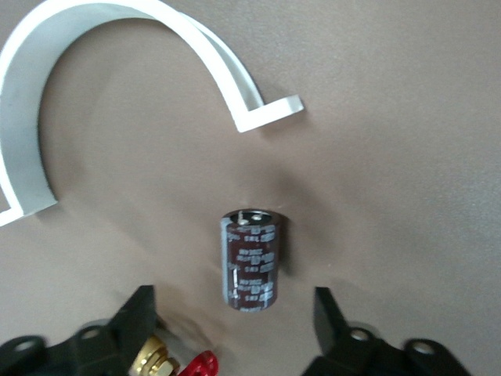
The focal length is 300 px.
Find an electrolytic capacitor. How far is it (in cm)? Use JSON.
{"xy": [252, 258], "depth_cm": 14.7}
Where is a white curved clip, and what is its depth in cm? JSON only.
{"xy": [61, 39], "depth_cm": 16.4}
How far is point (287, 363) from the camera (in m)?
0.192
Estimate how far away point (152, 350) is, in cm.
19.2
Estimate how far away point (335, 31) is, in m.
0.137
